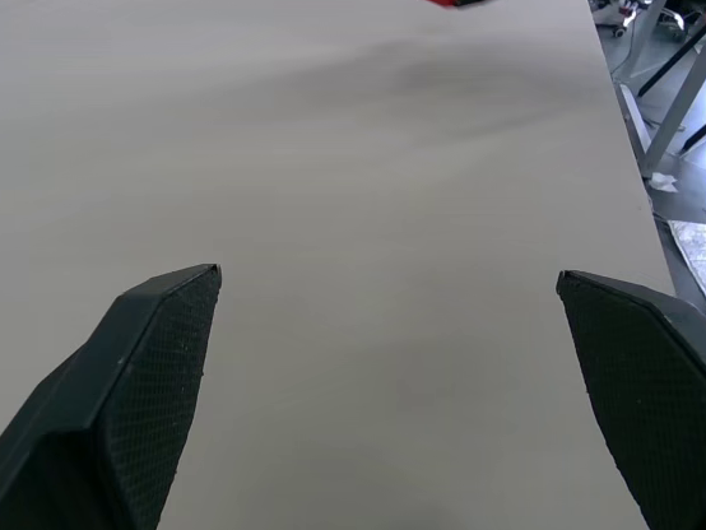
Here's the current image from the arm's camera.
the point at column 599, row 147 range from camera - 24 cm
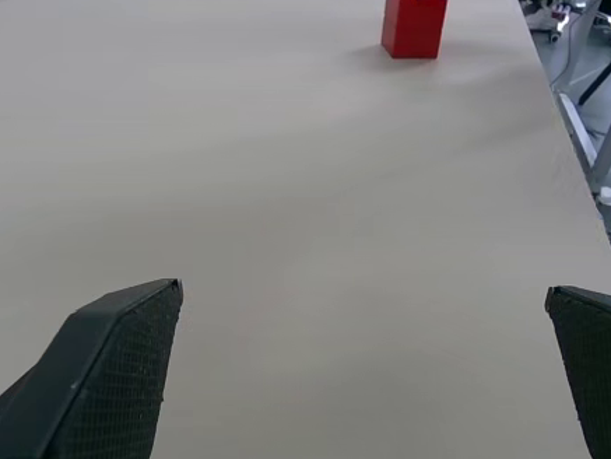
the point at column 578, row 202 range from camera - 24 cm
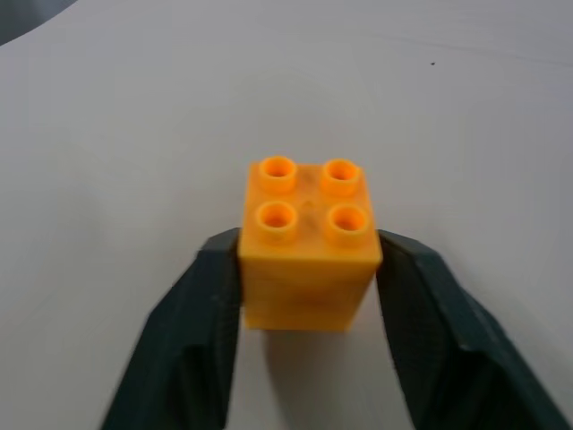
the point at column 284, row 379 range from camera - 9 cm
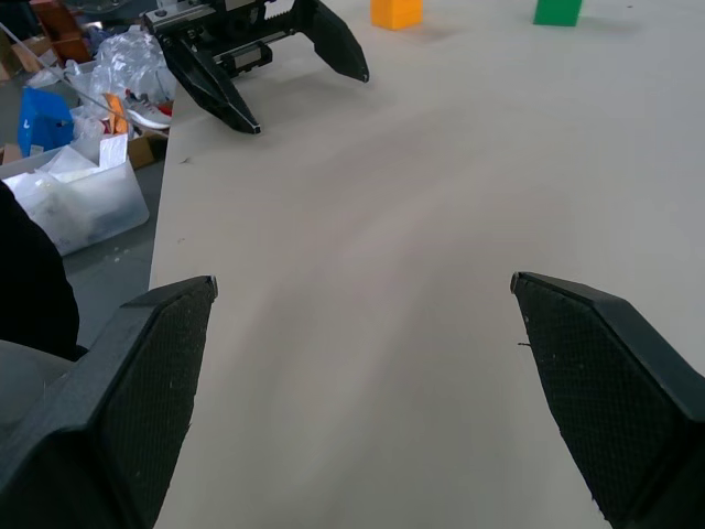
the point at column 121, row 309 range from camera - 8 cm
